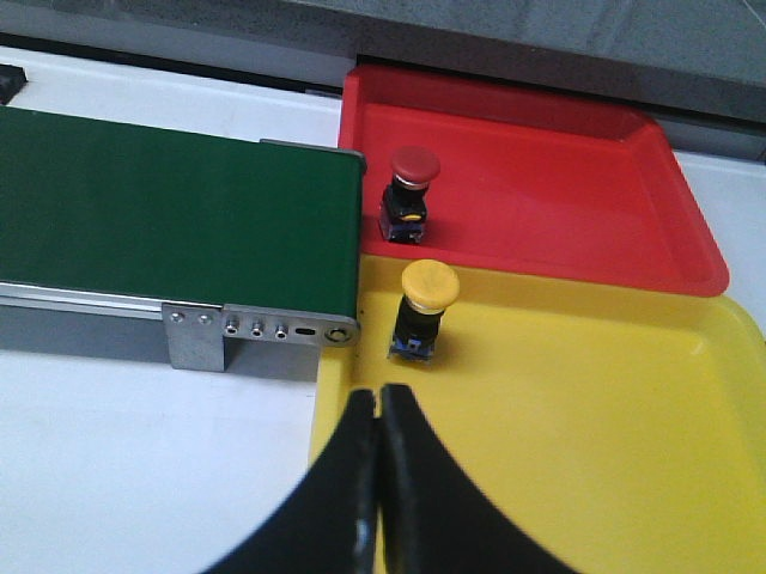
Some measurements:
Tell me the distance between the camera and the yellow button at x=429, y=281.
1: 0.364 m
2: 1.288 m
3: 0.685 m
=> 1
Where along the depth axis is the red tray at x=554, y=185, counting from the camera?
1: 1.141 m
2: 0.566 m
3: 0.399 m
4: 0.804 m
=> 2
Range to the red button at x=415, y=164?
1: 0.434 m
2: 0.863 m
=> 1
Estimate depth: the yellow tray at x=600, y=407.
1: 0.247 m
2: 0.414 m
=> 2
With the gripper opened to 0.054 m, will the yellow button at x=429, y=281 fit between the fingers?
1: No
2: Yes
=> 2
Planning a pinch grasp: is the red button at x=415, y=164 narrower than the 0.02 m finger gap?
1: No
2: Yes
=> 1
